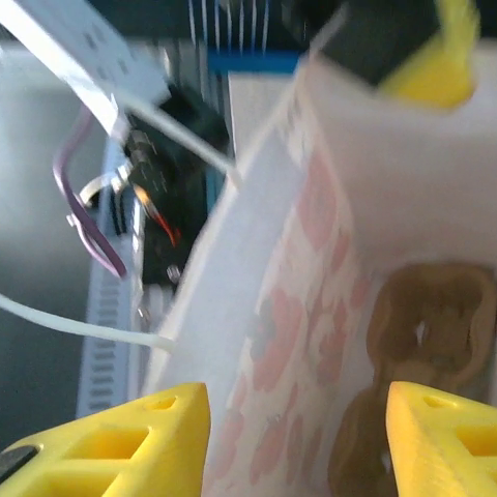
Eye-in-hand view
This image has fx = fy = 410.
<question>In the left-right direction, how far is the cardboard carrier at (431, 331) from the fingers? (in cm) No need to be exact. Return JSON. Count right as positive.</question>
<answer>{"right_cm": 12}</answer>
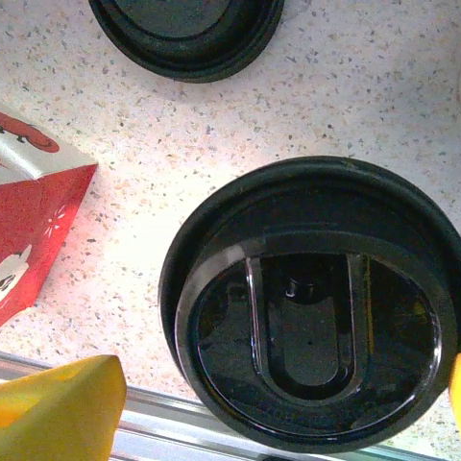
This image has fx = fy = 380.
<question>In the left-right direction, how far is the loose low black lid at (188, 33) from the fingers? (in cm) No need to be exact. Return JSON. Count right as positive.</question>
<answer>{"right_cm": -4}</answer>
